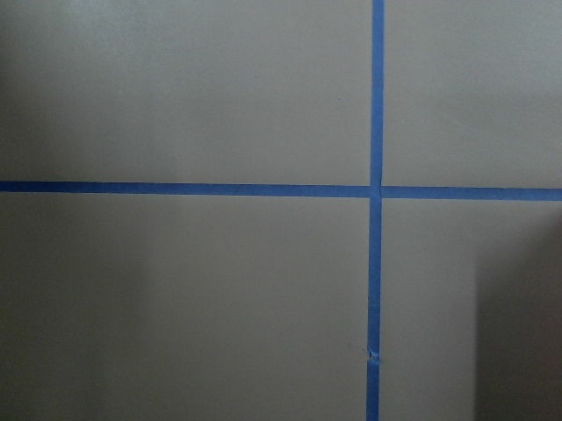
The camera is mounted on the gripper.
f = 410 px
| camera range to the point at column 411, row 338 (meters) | 0.329 |
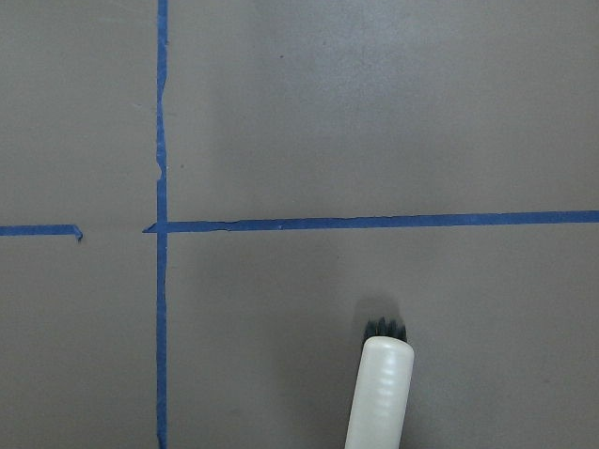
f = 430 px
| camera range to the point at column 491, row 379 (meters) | 0.373 |
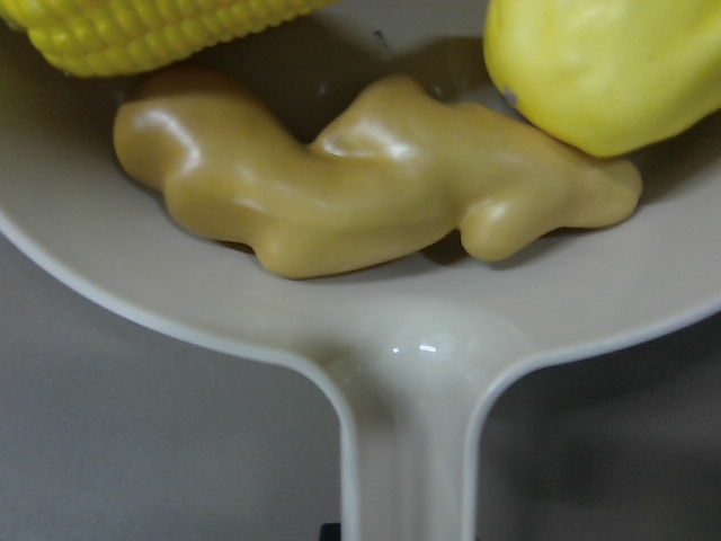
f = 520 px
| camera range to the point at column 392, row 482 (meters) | 0.132 |
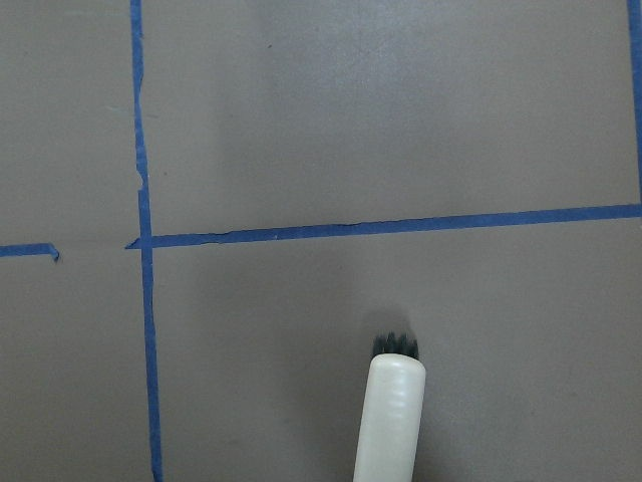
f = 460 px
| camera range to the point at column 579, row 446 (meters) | 0.358 |
